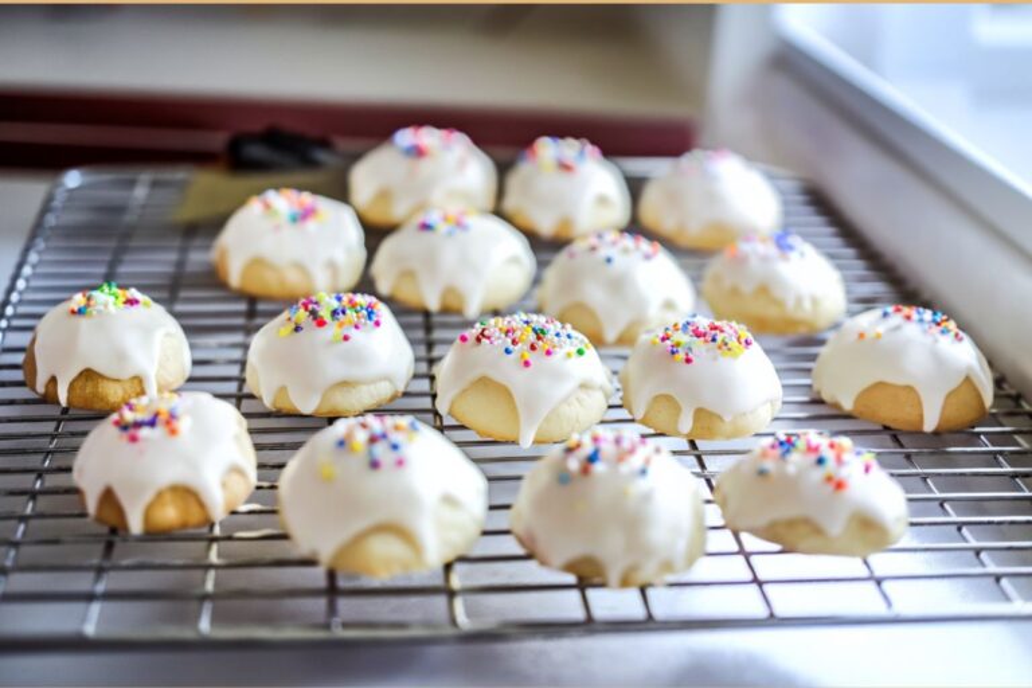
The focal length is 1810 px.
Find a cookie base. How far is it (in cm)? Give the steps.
Location: (109, 387)
Edges: (30, 389), (188, 371)
Size in pixels = √((188 - 30)² + (389 - 371)²) = 159 px
Real size ≈ 4.3 cm
Depth = focal length · real size / size in pixels = 1810 · 4.3 / 159 = 48.9 cm
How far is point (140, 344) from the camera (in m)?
0.488
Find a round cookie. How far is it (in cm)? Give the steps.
Location: (380, 496)
Edges: (278, 491), (485, 501)
Size in pixels = √((485 - 278)² + (501 - 491)²) = 207 px
Real size ≈ 4.8 cm
Depth = focal length · real size / size in pixels = 1810 · 4.8 / 207 = 42.0 cm
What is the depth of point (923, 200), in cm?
56.9
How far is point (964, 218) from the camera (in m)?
0.544
